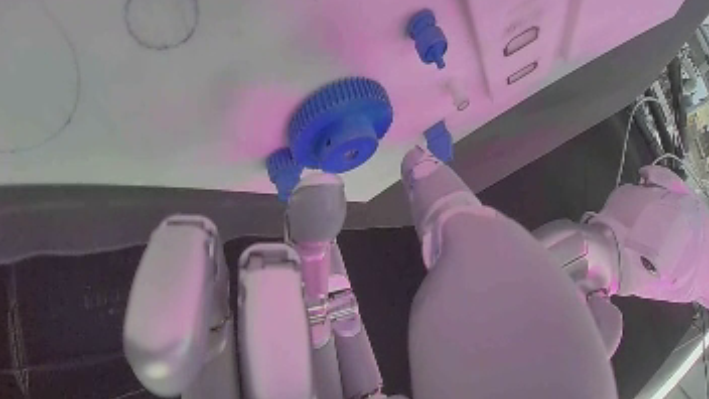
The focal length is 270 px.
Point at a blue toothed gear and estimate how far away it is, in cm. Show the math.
Pixel: (337, 129)
Edges: (292, 150), (389, 102)
Size in the image = √((389 - 292)² + (150 - 102)²) = 108 px
Real size ≈ 5.6 cm
Distance = focal length × real size / size in the image = 270 × 5.6 / 108 = 14.0 cm
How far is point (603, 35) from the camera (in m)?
0.15
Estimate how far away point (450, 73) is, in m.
0.16
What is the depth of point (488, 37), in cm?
12.3
